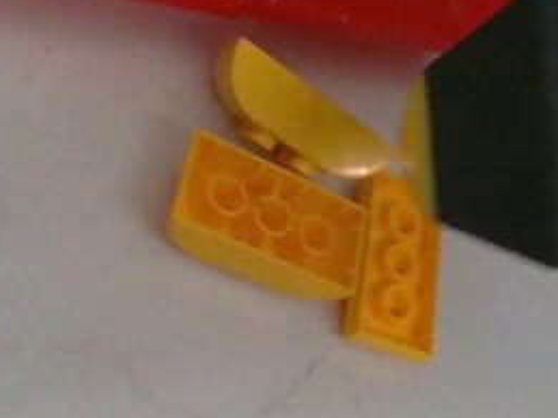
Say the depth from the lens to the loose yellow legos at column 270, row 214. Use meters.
0.267 m.

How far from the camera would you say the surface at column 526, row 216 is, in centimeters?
18.0 cm.

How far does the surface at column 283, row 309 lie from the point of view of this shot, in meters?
0.279 m.

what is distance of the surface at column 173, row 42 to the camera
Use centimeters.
29.5 cm.

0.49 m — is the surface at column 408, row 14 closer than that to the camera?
Yes.

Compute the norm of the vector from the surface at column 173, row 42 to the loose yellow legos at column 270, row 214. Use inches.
2.9 in.

